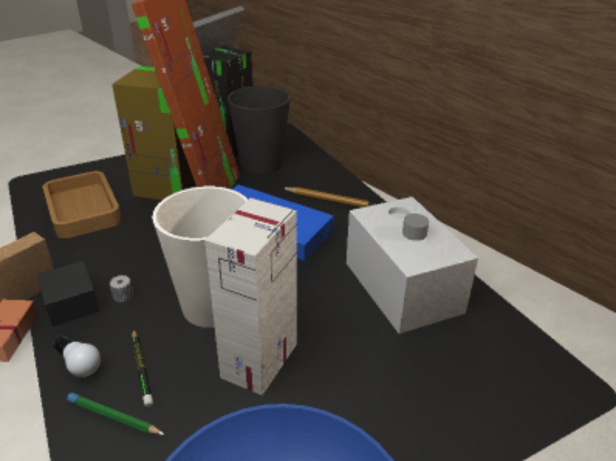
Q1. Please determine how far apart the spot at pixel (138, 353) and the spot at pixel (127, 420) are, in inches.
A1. approximately 2.8 in

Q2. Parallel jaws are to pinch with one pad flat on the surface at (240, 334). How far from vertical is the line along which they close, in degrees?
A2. approximately 90 deg

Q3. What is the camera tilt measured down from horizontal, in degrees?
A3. approximately 35 deg

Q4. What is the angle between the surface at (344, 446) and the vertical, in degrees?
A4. approximately 37 deg

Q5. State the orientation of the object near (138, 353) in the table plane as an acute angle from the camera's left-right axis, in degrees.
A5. approximately 67 deg

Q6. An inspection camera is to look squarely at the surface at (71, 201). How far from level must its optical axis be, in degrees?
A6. approximately 90 deg

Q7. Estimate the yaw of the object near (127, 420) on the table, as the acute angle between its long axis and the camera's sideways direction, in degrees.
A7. approximately 22 deg

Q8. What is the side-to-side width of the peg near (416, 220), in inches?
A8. approximately 1.0 in

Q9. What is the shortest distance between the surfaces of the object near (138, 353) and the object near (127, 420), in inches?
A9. approximately 0.5 in

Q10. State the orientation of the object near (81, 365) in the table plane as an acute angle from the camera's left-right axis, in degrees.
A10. approximately 39 deg

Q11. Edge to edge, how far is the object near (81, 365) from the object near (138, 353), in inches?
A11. approximately 1.2 in

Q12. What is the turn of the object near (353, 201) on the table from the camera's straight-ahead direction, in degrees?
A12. approximately 71 deg

